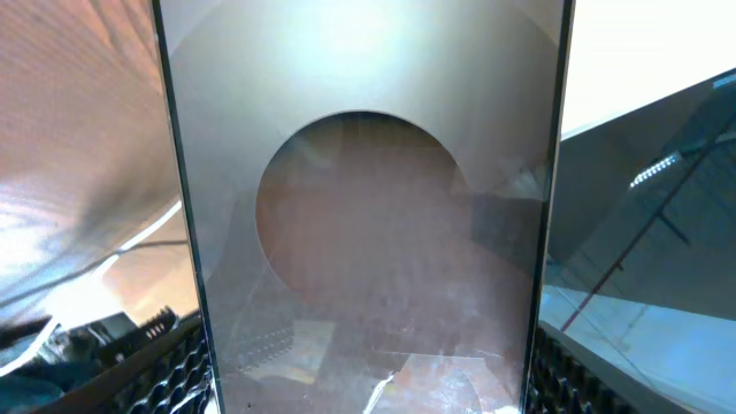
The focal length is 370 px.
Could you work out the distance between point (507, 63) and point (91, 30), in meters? 0.306m.
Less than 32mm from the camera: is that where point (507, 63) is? No.
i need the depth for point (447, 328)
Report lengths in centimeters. 9.0cm.
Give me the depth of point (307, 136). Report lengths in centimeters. 8.0cm.
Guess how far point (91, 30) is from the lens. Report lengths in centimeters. 26.0cm.
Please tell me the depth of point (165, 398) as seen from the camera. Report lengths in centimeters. 7.4cm.
